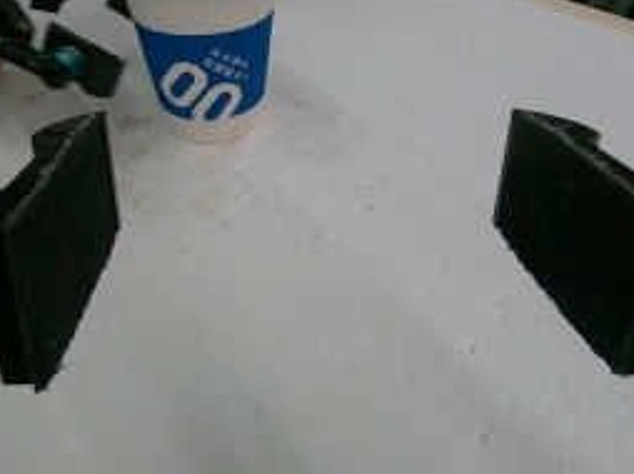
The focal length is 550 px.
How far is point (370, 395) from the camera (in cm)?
18.9
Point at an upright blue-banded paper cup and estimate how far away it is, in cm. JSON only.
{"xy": [203, 36], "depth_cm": 25.2}
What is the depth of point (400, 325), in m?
0.210
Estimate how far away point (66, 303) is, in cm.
8.5
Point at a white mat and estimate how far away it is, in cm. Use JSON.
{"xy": [385, 288], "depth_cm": 22.4}
